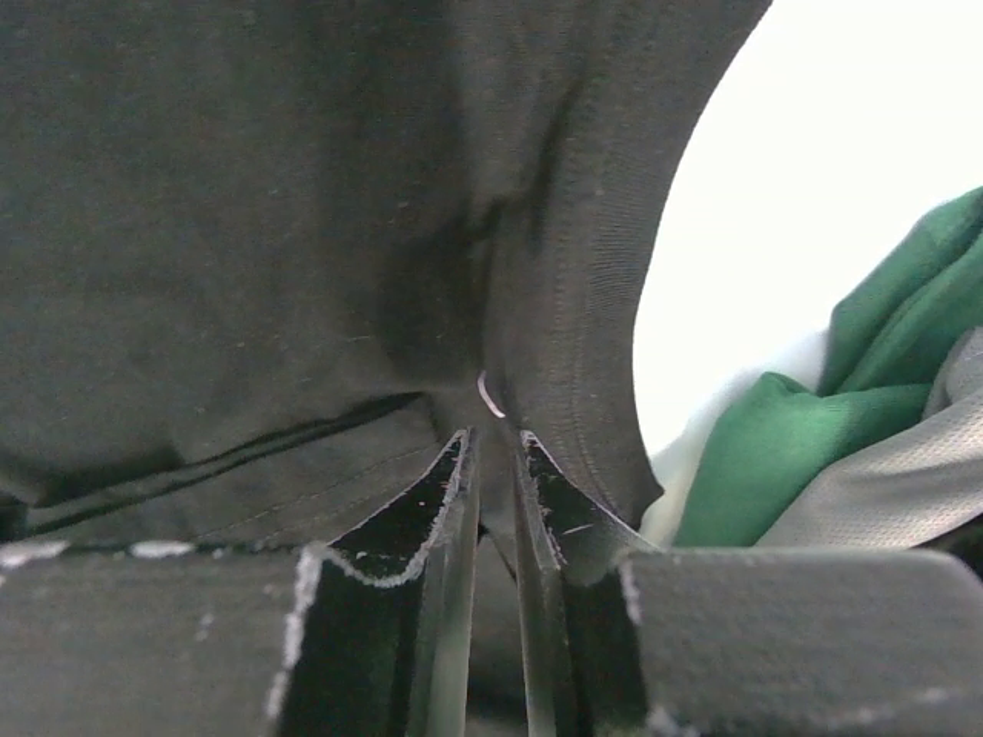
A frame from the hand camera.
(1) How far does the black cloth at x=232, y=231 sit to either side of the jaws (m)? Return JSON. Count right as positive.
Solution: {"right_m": -0.058}
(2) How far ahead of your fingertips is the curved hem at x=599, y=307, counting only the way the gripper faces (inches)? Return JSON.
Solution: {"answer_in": 1.0}
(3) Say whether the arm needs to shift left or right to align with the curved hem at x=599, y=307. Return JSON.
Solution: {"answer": "right"}
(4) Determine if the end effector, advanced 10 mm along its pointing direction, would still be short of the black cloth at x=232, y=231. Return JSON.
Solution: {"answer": true}
